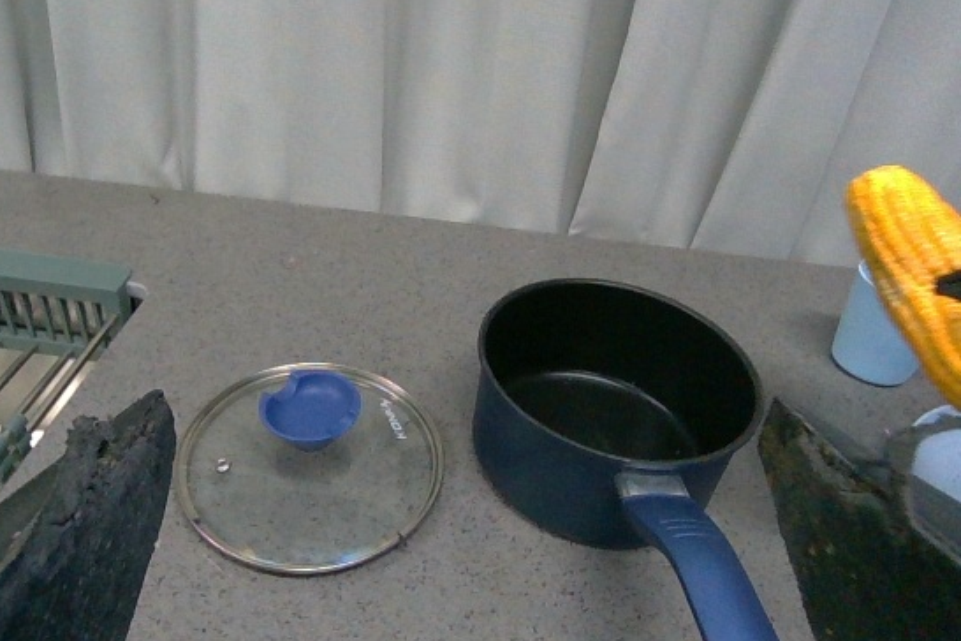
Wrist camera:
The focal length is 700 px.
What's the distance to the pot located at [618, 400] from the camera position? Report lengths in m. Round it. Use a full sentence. The distance from the camera to the pot comes out to 0.51m.
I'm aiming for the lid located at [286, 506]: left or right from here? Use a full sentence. For alignment with the lid located at [286, 506], the direction of travel is left.
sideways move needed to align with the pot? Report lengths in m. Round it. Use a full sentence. The off-center distance of the pot from the gripper centerline is 0.15m to the right.
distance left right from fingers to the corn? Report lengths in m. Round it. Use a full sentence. The off-center distance of the corn from the gripper centerline is 0.23m to the right.
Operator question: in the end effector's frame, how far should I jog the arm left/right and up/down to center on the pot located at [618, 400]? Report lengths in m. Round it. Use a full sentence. The in-plane displacement from the gripper axis to the pot located at [618, 400] amounts to 0.15m to the right and 0.26m down.
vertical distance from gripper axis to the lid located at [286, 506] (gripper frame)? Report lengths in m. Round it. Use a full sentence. Seen from the wrist camera, the lid located at [286, 506] sits off the gripper axis vertically, at 0.26m down.
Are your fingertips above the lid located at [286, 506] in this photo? Yes.
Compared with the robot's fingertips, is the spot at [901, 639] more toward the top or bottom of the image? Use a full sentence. The spot at [901, 639] is nearer the bottom of the image than the robot's fingertips.
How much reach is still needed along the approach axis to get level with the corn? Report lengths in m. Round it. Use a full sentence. Along the gripper's pointing direction, the corn lies ahead of the fingertips by 0.22m.
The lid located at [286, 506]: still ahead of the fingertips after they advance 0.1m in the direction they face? yes
